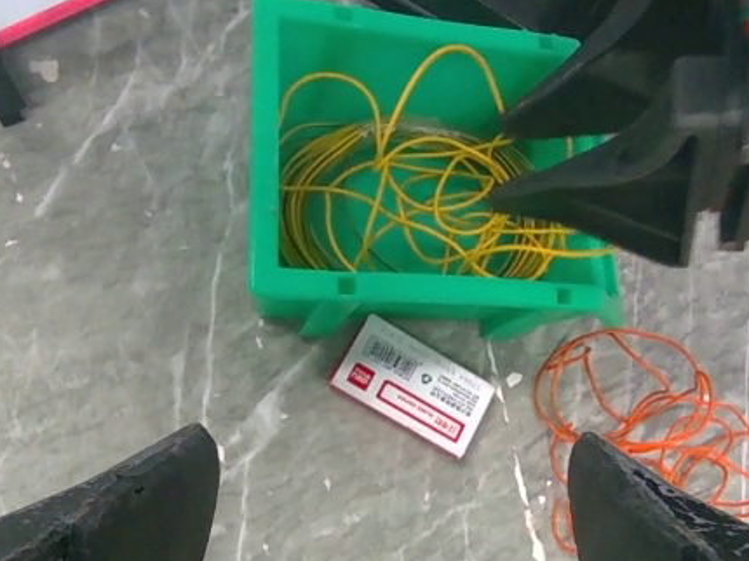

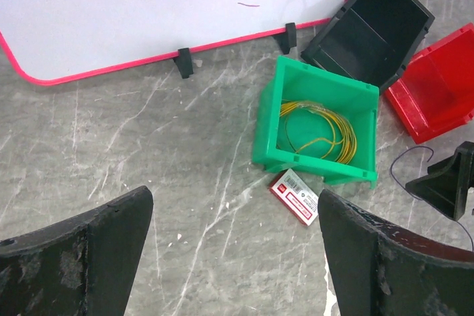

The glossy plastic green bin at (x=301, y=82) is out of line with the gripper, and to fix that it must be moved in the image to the left.
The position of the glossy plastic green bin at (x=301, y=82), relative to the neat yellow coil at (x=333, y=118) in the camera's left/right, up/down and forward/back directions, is 5.5 cm to the left, 3.7 cm up and 4.8 cm back.
